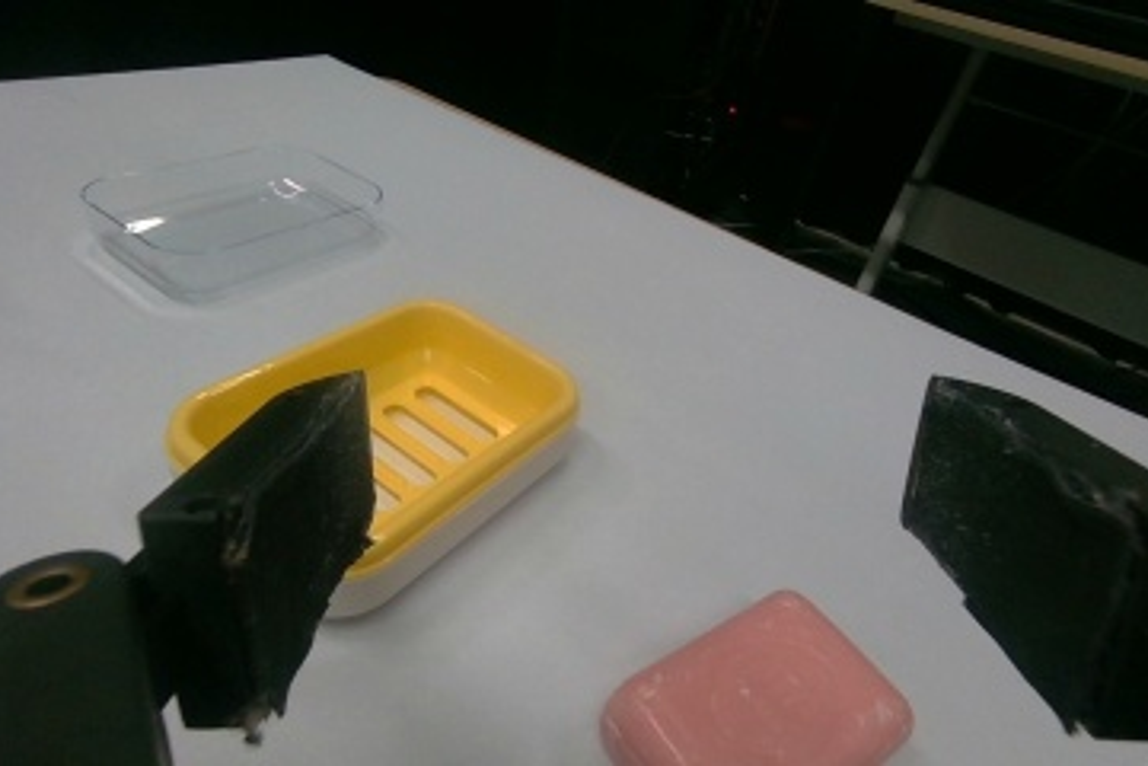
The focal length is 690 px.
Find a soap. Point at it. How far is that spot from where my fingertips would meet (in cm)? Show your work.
Where the fingertips would meet: at (624, 435), depth ≈ 11.2 cm
Soap: at (757, 700), depth ≈ 18.7 cm
Ahead = object depth - fingertip depth = 18.7 - 11.2 = 7.5 cm
Right of the fingertips ≈ 4.2 cm
Down from the fingertips ≈ 7.7 cm
Total distance = √(ahead² + right² + down²) = √(7.5² + 4.2² + 7.7²) = 11.5 cm
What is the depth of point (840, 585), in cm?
26.4
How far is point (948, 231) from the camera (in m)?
1.674
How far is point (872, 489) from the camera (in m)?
0.312
